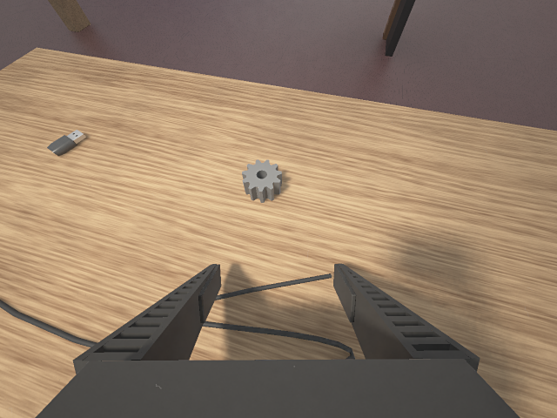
distance from camera to the gear located at column 262, row 184 in centimetres?
=> 17.9 cm
Tell me how far into the scene the plug located at column 66, row 143 sits, measured from the camera. In centimetres, please.
=> 21.7 cm
From this vantage point, how far off is the point at column 377, row 94 in centimetres?
=> 143.8 cm
How far off is the point at column 233, row 72 from whoever took this picture in centimetres?
=> 157.1 cm
